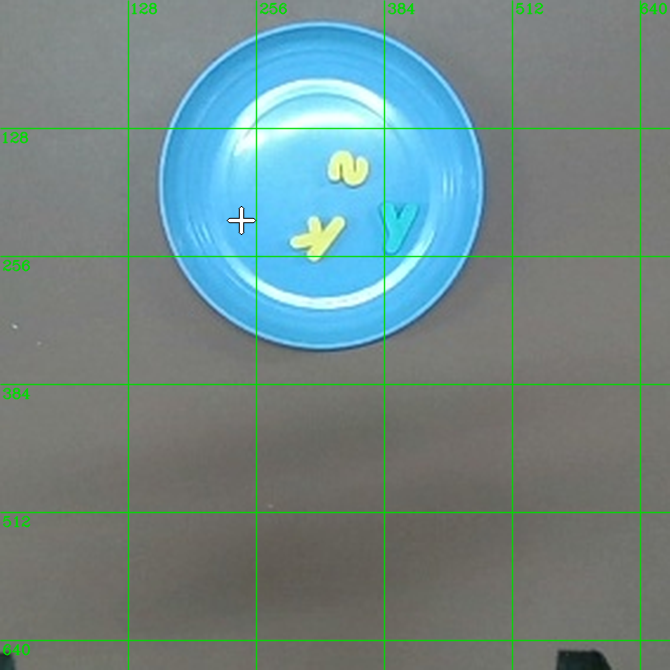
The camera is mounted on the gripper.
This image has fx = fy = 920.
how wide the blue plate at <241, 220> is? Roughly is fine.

20 cm

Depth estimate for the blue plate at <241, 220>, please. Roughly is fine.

57 cm

